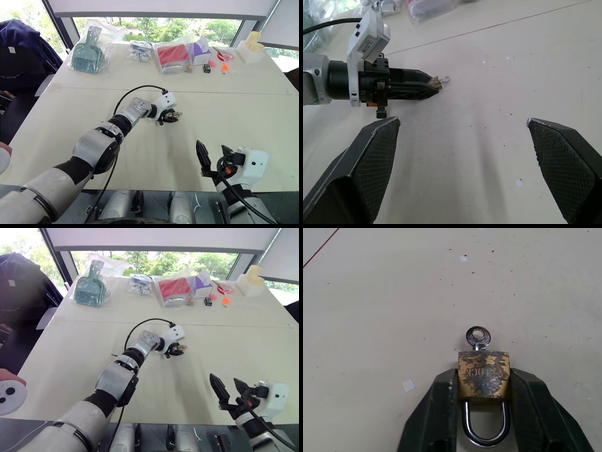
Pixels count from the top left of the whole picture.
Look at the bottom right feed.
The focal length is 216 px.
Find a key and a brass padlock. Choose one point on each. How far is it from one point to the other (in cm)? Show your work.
Key: at (478, 338), depth: about 10.2 cm
Brass padlock: at (483, 374), depth: about 9.0 cm
Offset across the image: about 1.7 cm
Depth offset = 10.2 - 9.0 = 1.2 cm
Total distance = sqrt(offset across the image^2 + depth offset^2) = sqrt(1.7^2 + 1.2^2) = 2.1 cm
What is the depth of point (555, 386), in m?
0.104
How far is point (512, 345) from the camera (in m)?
0.114
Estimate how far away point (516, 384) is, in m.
0.082
